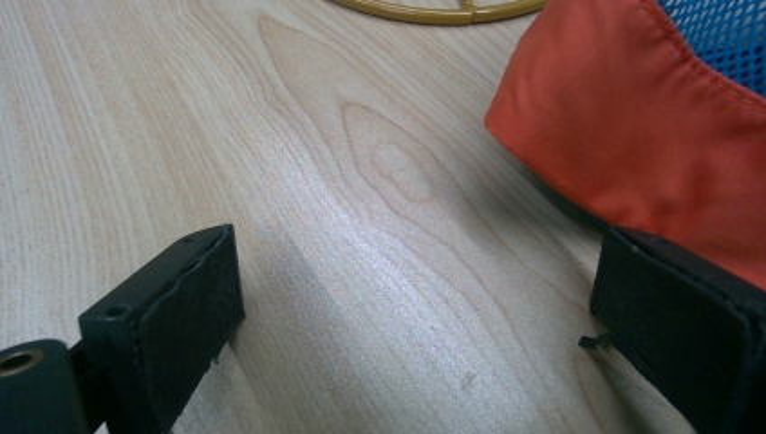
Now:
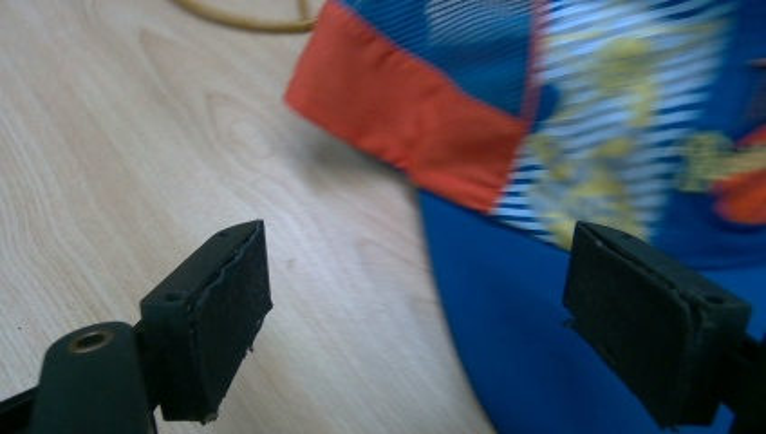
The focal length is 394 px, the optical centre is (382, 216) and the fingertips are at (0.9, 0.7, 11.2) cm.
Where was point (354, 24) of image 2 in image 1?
[644, 13]
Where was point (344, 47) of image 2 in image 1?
[618, 48]
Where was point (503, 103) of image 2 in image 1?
out of view
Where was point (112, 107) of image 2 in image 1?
[221, 112]
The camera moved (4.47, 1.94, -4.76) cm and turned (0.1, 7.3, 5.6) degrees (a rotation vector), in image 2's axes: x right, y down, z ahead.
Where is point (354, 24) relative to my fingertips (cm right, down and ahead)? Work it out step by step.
Match in image 1: (644, 13)
Lens distortion: small
With the camera's turn undone = (644, 13) rotated by (-0.1, -7.3, -5.6) degrees = (558, 7)
Parallax in x = 558 - 354 = 204 px
Pixels from centre = 558 - 382 = 176 px
Depth = (focal length * move right - pixels from centre * move ahead) / parallax = (394 * 4.47 - 176 * (-4.76)) / 204 = (1761.18 - (-837.76)) / 204 = 2598.94 / 204 = 12.7 cm
Right of the camera = (x - centre x) * depth / focal length = (354 - 382) * 12.7 / 394 = -0.9 cm
Down from the camera = (y - centre y) * depth / focal length = (24 - 216) * 12.7 / 394 = -6.2 cm
From the fingertips = (right, down, depth) - fingertips = (-0.9, -6.2, 12.7) - (0.9, 0.7, 11.2) = (-1.8, -6.9, 1.5) cm
If I closed now, would that point be between the fingertips? no
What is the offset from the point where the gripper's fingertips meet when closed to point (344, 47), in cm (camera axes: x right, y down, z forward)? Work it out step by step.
Match in image 1: (618, 48)
Lens distortion: small
With the camera's turn undone = (618, 48) rotated by (-0.1, -7.3, -5.6) degrees = (538, 41)
Parallax in x = 538 - 344 = 194 px
Pixels from centre = 538 - 382 = 156 px
Depth = (focal length * move right - pixels from centre * move ahead) / parallax = (394 * 4.47 - 156 * (-4.76)) / 194 = (1761.18 - (-742.56)) / 194 = 2503.74 / 194 = 12.9 cm
Right of the camera = (x - centre x) * depth / focal length = (344 - 382) * 12.9 / 394 = -1.2 cm
Down from the camera = (y - centre y) * depth / focal length = (47 - 216) * 12.9 / 394 = -5.5 cm
From the fingertips = (right, down, depth) - fingertips = (-1.2, -5.5, 12.9) - (0.9, 0.7, 11.2) = (-2.1, -6.2, 1.7) cm
If I closed now, would that point be between the fingertips? no
